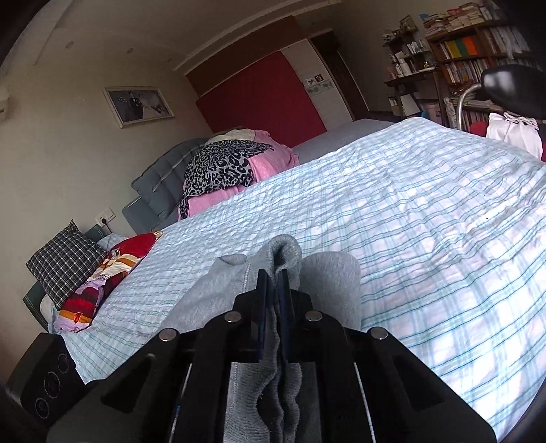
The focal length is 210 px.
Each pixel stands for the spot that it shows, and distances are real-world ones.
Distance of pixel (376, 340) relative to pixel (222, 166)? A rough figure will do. 47 inches
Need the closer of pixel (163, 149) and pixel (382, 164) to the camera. pixel (382, 164)
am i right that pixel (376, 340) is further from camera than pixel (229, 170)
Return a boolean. false
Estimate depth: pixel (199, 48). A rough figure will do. 102 inches
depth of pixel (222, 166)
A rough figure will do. 46 inches
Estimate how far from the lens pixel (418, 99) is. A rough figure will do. 85 inches
